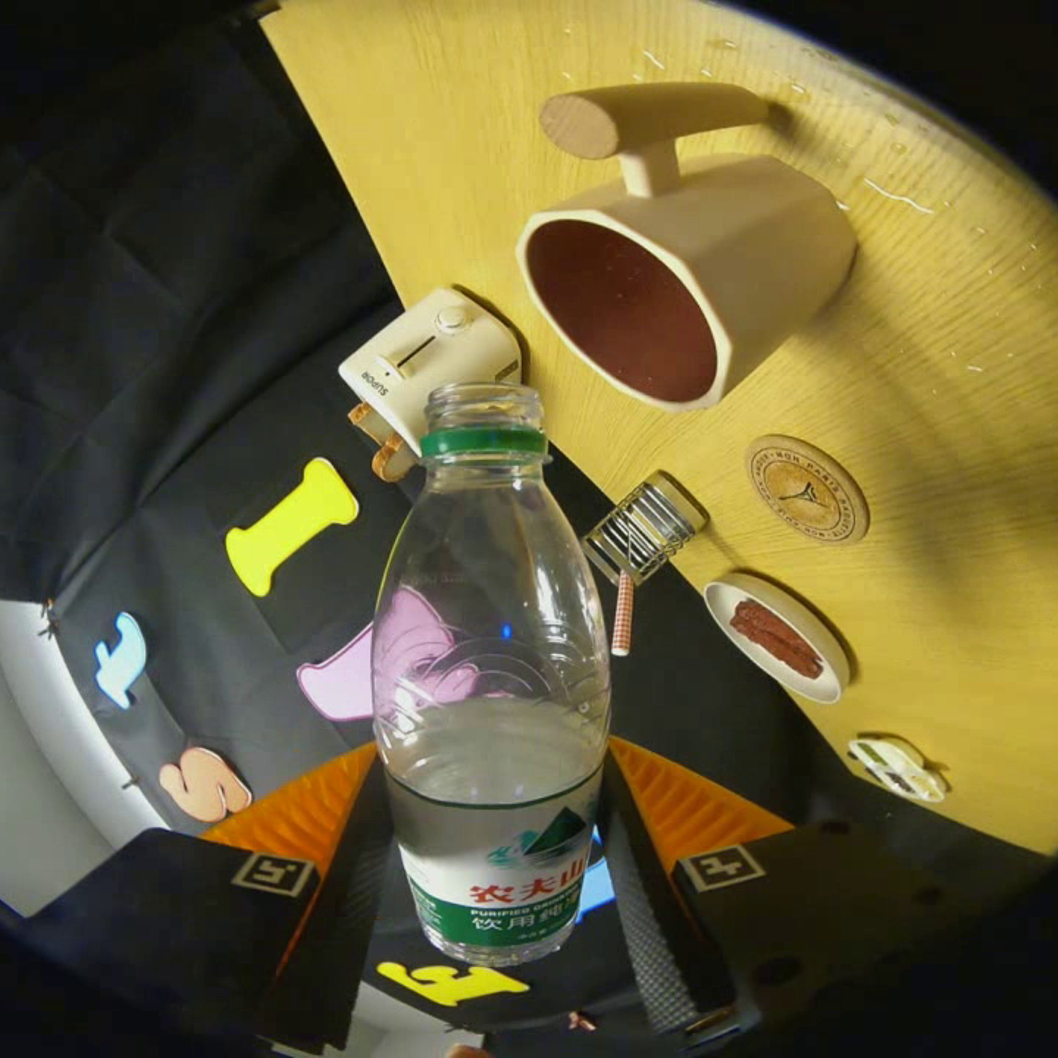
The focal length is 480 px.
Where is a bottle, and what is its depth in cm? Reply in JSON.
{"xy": [491, 676], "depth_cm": 9.8}
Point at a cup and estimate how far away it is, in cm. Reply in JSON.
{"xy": [686, 272], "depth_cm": 7.9}
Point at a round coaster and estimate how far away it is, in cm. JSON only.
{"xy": [807, 490], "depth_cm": 26.4}
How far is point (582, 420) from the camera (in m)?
0.47
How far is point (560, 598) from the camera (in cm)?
10.5
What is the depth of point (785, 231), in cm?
8.3
